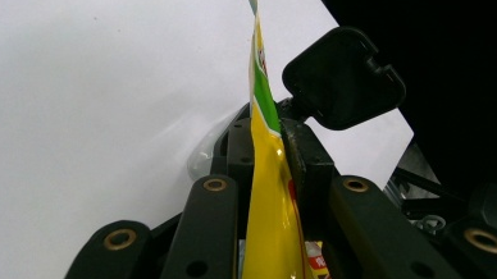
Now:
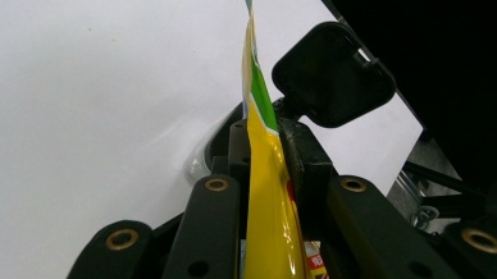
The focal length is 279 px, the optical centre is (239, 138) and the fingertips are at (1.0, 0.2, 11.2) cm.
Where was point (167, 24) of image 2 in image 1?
[172, 19]
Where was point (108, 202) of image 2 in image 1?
[110, 197]
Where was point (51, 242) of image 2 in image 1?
[52, 236]
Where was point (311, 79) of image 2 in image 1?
[322, 82]
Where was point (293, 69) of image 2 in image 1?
[305, 71]
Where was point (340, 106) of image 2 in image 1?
[348, 109]
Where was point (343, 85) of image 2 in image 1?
[354, 88]
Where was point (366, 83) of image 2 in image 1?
[377, 88]
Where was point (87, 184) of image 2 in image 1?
[90, 178]
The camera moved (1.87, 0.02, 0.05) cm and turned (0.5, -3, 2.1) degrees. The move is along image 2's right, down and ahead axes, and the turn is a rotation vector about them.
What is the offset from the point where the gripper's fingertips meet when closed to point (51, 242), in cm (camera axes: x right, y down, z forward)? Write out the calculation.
Same point in image 1: (52, 236)
Lens distortion: small
Without the rotation = (52, 236) rotated by (-0.5, 3, -2.1) degrees = (76, 242)
Disparity in x = 76 − 51 = 25 px
Pixels from centre = 76 − 239 = -163 px
Depth = (focal length × move right − pixels from centre × move ahead) ÷ disparity = (279 × 1.87 − (-163) × 0.05) ÷ 25 = (521.73 − (-8.15)) ÷ 25 = 529.88 ÷ 25 = 21.2 cm
Right of the camera ≈ -14.4 cm
Down from the camera ≈ 8.0 cm
From the fingertips = (right, down, depth) − fingertips = (-14.4, 8.0, 21.2) − (1.0, 0.2, 11.2) = (-15.4, 7.8, 10.0) cm
Between the fingers? no
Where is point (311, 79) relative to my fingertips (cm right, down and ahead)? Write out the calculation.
Same point in image 1: (322, 82)
Lens distortion: small
Without the rotation = (322, 82) rotated by (-0.5, 3, -2.1) degrees = (336, 80)
Disparity in x = 336 − 311 = 25 px
Pixels from centre = 336 − 239 = 97 px
Depth = (focal length × move right − pixels from centre × move ahead) ÷ disparity = (279 × 1.87 − 97 × 0.05) ÷ 25 = (521.73 − 4.85) ÷ 25 = 516.88 ÷ 25 = 20.7 cm
Right of the camera = (x − centre x) × depth ÷ focal length = (311 − 239) × 20.7 ÷ 279 = 5.3 cm
Down from the camera = (y − centre y) × depth ÷ focal length = (79 − 138) × 20.7 ÷ 279 = -4.4 cm
From the fingertips = (right, down, depth) − fingertips = (5.3, -4.4, 20.7) − (1.0, 0.2, 11.2) = (4.3, -4.6, 9.5) cm
Between the fingers? no
